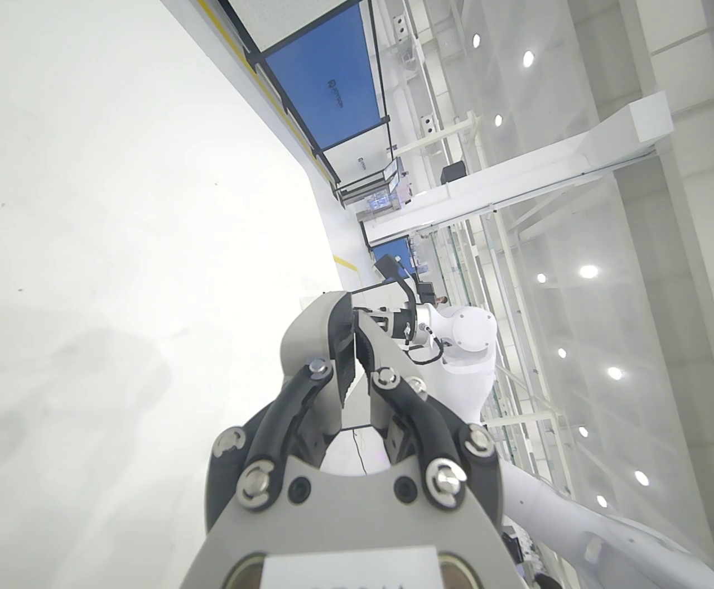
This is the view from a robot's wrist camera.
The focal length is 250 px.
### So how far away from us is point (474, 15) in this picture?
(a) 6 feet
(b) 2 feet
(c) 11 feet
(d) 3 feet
c

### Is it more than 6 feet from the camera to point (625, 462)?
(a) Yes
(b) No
a

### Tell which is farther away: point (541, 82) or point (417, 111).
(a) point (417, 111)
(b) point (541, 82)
a

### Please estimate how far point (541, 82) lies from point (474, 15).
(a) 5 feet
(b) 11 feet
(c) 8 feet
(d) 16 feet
a

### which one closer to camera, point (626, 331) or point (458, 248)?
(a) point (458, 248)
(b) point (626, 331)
b

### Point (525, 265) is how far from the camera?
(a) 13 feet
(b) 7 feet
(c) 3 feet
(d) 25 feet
a

